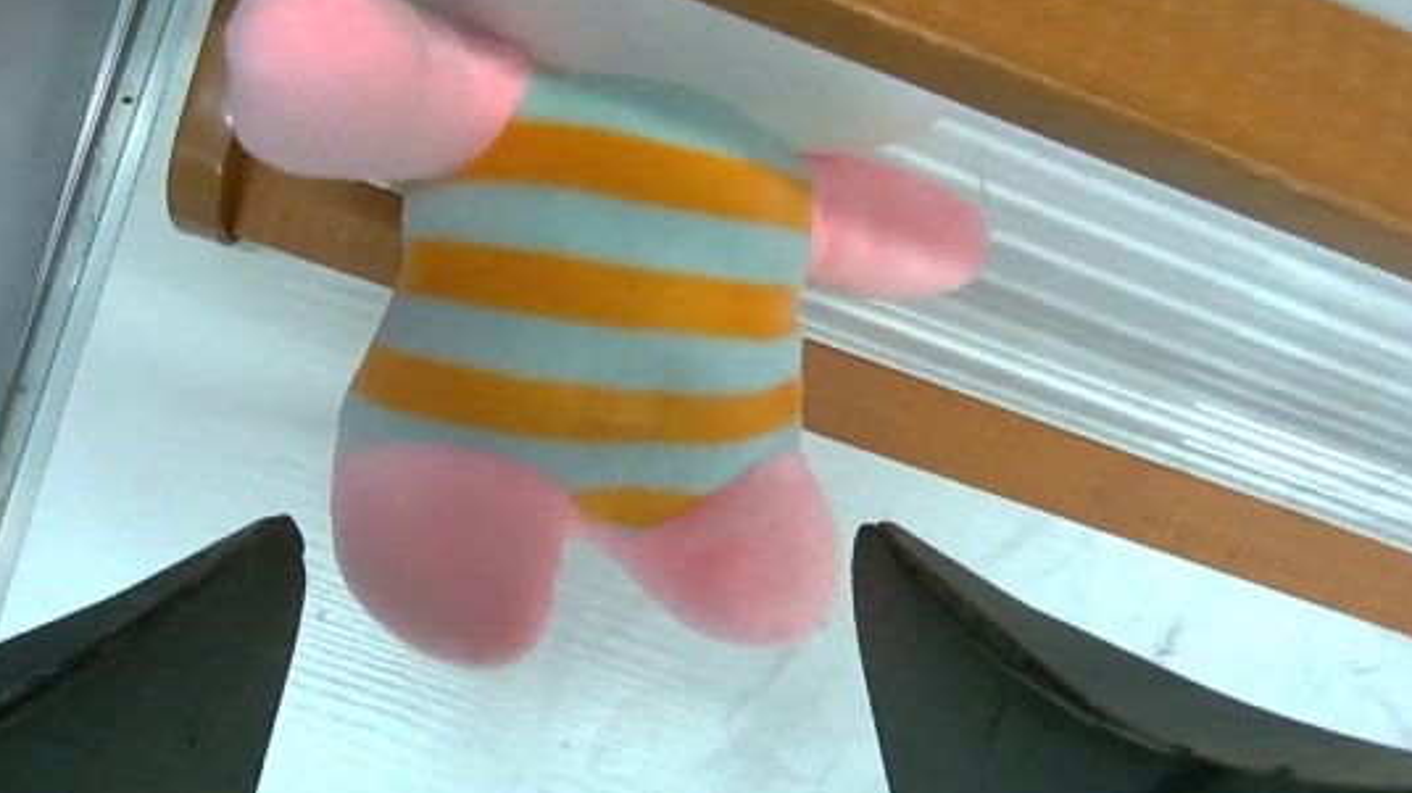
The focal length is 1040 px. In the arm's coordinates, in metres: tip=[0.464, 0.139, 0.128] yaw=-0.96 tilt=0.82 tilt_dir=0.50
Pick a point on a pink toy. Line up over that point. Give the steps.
Pink toy: at (583, 364)
Where the gripper would land: (574, 523)
Offset right in the picture: about 0.001 m
Offset up in the picture: about 0.025 m
Picture right, in the arm's axes = (cos(yaw), sin(yaw)) = (cos(-0.96), sin(-0.96)) = (0.574, -0.819)
Picture up, in the arm's axes = (-sin(yaw), cos(yaw)) = (0.819, 0.574)
Move = offset right * picture right + offset up * picture up = 0.001 * (0.574, -0.819) + 0.025 * (0.819, 0.574) = (0.021, 0.014) m
Goal = tip + move = (0.464, 0.139) + (0.021, 0.014) = (0.485, 0.153) m
Length of the move = sqrt(0.021^2 + 0.014^2) = 0.025 m
Lined up to begin with (within 0.02 m)? 0.025 >= 0.02, so no
